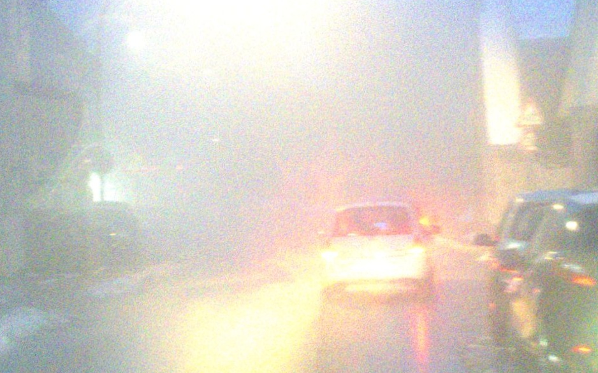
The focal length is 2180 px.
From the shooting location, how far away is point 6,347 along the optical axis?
22.9 metres

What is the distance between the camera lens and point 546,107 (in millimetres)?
52757

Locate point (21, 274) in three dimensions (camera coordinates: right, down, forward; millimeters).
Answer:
(-5323, 1674, 42217)

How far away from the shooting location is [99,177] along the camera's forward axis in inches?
1797

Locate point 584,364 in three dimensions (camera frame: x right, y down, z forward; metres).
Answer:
(2.08, 1.29, 15.79)

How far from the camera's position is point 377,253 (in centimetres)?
3115

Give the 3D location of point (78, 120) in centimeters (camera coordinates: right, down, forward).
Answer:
(-475, -141, 4746)

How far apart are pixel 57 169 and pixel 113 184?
220 centimetres

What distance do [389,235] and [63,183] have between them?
1721 cm

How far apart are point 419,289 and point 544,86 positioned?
22.4 m

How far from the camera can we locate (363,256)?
31.2 metres

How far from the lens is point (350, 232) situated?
31.3m

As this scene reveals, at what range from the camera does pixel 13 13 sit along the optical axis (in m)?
42.1

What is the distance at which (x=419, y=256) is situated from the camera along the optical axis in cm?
3110

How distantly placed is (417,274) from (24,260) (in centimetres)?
1313

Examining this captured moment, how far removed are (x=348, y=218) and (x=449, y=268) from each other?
161 cm

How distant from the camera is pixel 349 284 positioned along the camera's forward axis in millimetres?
31189
